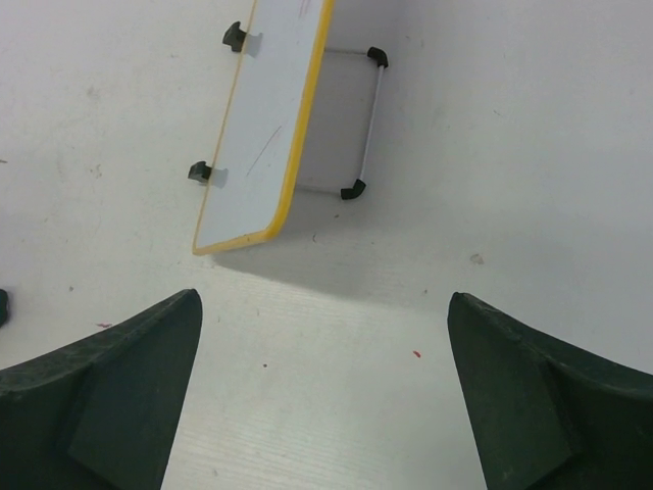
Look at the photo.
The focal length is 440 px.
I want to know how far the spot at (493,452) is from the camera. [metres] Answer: approximately 0.108 metres
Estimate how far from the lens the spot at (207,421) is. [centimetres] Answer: approximately 39.6 centimetres
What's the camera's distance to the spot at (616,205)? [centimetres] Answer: approximately 37.1 centimetres
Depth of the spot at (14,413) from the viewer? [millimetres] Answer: approximately 61 millimetres
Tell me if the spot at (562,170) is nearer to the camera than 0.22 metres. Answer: nope
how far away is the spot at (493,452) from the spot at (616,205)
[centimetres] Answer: approximately 34.5 centimetres
